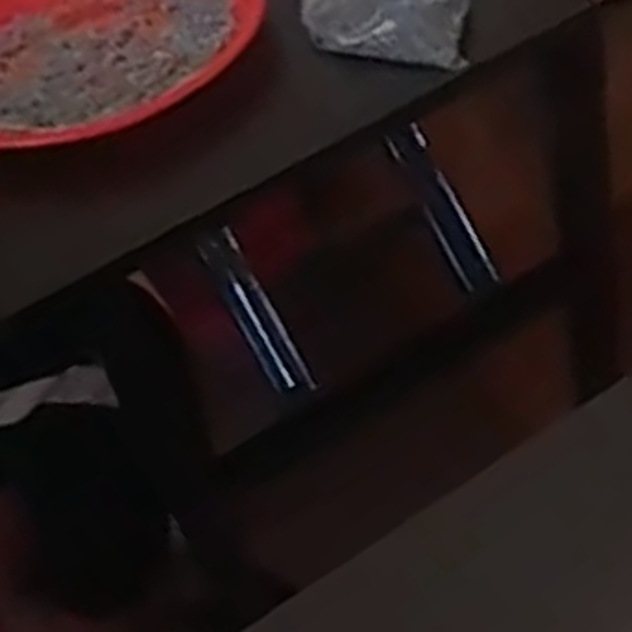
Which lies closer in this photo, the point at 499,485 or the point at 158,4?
the point at 499,485

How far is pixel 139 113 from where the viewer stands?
0.781 meters

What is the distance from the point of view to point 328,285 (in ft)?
3.424

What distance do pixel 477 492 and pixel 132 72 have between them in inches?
17.12

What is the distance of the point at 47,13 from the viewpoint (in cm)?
92.6

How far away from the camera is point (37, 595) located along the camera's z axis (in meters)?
1.257

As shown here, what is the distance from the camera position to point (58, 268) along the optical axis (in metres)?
0.687

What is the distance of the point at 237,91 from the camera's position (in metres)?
0.786

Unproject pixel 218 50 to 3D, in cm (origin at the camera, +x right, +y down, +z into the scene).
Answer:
(-6.3, -17.4, 80.5)

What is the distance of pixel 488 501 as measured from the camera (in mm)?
526

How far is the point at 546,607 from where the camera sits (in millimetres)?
565

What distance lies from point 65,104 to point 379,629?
0.433 m

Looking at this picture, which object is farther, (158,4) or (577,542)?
(158,4)

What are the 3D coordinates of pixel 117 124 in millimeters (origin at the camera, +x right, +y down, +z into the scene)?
(-124, -120, 774)

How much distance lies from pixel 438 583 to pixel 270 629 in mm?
78

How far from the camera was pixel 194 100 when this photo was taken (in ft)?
2.550

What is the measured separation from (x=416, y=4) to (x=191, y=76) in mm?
153

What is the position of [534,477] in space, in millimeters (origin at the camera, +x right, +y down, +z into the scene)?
(96, 71, 533)

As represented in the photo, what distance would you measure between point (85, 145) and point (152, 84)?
0.074 meters

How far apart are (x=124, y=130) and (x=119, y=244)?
11.7 centimetres
